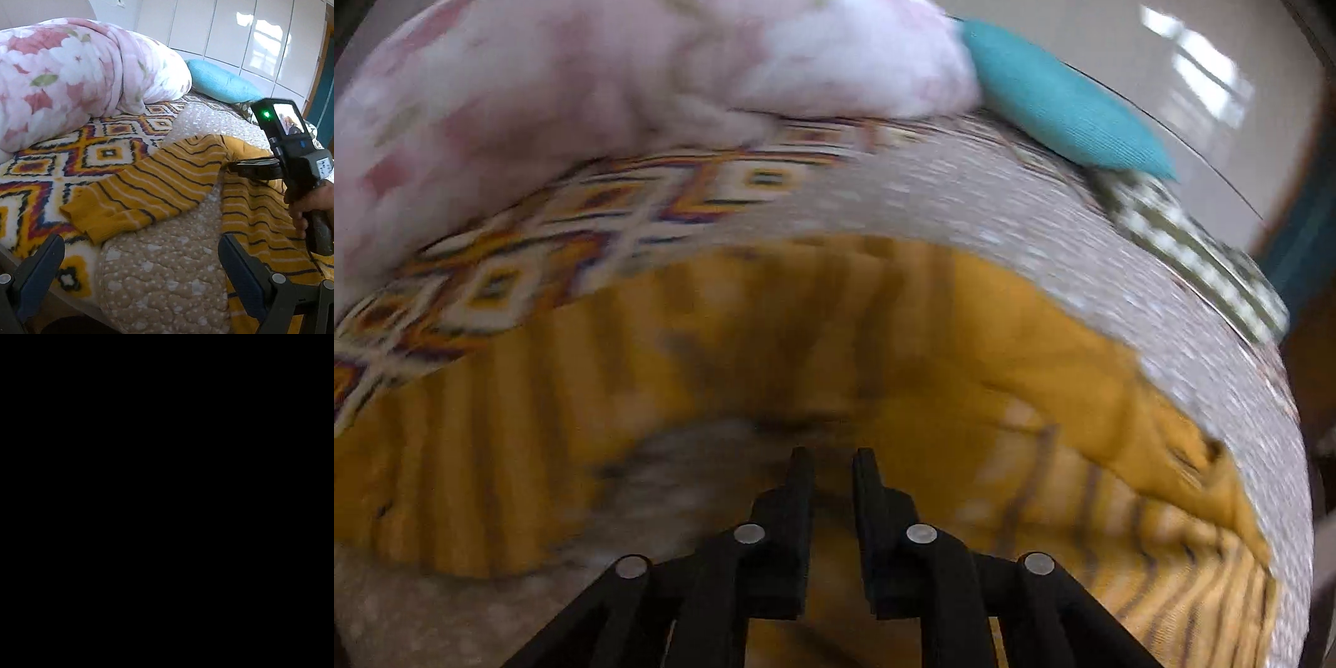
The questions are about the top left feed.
(1) Depth reading at the point at (186, 56) in mm?
Solution: ~2036 millimeters.
(2) Depth of the mustard striped sweater seen at (258, 215) from the viewer in mm?
Solution: ~294 millimeters.
(3) What depth does the camera see the patterned blanket seen at (38, 169) at in mm?
Solution: ~283 millimeters.
(4) Depth to the point at (192, 145), please. Report lengths in mm.
Solution: ~445 millimeters.
(5) Need the closer of the point at (77, 72) and the point at (75, 295) to the camera.
Solution: The point at (75, 295).
(6) How far from the camera would you say the point at (147, 43) is in mm?
Solution: ~508 millimeters.
(7) Compute the depth of the point at (17, 143) in camera coordinates. Report lengths in mm.
Solution: ~275 millimeters.
